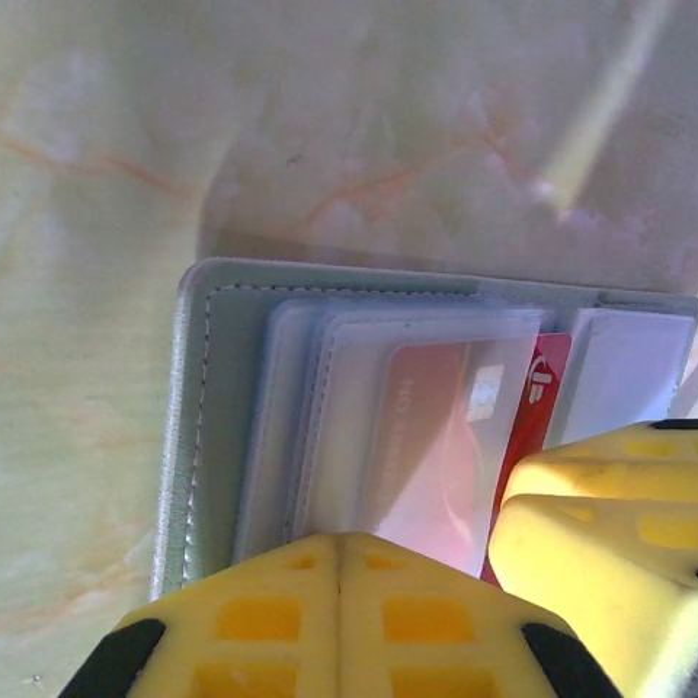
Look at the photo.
<question>Using the camera on the wrist, should the hand be nudged up or down to point right at the grey-green stitched bifold card holder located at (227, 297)?</question>
<answer>up</answer>
<question>Is the red credit card located at (544, 377) inside 1.6 inches of the manipulator's finger tips? Answer yes or no.</question>
<answer>no</answer>
